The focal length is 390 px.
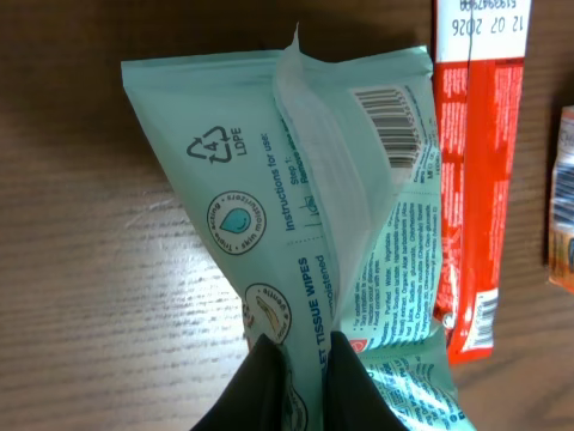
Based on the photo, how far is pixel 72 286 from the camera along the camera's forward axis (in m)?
0.130

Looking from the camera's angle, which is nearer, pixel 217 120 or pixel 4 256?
pixel 217 120

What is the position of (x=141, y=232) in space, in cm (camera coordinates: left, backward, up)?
(4.7, -12.8, -0.6)

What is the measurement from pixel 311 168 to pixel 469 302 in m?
0.097

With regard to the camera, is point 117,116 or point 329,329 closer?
point 329,329

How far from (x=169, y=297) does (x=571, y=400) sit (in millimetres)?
217

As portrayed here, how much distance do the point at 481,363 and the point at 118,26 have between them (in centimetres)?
19.7

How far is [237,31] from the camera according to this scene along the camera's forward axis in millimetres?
112

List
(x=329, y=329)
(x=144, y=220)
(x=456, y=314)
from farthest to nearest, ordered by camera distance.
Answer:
(x=456, y=314)
(x=144, y=220)
(x=329, y=329)

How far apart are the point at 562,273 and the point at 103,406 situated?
0.188 meters

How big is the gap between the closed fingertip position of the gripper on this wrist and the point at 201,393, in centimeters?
7.9

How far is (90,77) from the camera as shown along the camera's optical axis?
0.110 metres

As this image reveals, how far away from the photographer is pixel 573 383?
0.651 feet

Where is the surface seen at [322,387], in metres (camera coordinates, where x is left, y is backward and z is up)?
(-0.007, -0.079, -0.035)

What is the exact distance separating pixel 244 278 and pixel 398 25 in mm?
92

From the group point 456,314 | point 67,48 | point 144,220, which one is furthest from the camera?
point 456,314

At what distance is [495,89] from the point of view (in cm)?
12.4

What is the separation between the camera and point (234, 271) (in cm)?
8.6

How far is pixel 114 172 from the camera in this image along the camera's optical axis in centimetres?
12.0

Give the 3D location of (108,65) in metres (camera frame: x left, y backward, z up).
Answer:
(0.050, -0.109, 0.042)

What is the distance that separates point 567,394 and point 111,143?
0.248m

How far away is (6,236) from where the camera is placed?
0.121m

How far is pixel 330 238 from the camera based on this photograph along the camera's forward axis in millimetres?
86

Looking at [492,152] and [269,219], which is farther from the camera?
[492,152]

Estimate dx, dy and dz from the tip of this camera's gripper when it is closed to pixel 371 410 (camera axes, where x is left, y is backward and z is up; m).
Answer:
(-0.011, 0.036, 0.004)

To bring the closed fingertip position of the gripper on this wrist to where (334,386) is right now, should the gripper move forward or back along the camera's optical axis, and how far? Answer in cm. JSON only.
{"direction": "back", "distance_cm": 2.8}

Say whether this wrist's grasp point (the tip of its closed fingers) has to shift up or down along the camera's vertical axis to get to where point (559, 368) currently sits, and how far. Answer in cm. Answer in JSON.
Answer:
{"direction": "down", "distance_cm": 4.4}
